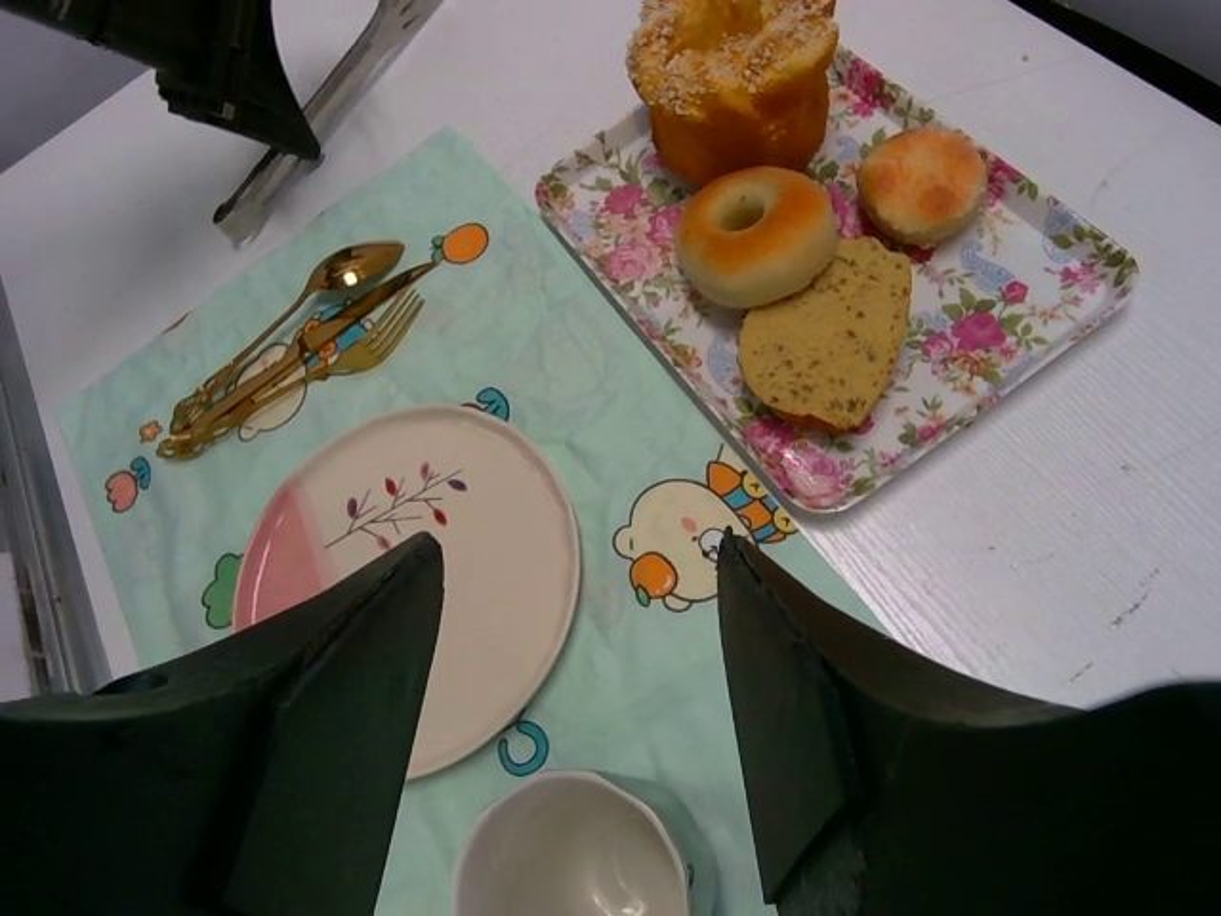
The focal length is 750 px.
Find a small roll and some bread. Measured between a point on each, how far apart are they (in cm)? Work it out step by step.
Small roll: at (756, 237), depth ~ 37.8 cm
Bread: at (815, 352), depth ~ 38.2 cm
Gap in the image plane ~ 6.5 cm
Depth gap = 38.2 - 37.8 = 0.4 cm
Total distance = sqrt(gap in the image plane**2 + depth gap**2) = sqrt(6.5**2 + 0.4**2) = 6.5 cm
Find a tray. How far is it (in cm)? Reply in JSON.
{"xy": [1015, 291], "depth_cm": 39.3}
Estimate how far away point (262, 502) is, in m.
0.464
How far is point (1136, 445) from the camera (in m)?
0.354
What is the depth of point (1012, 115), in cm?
43.8
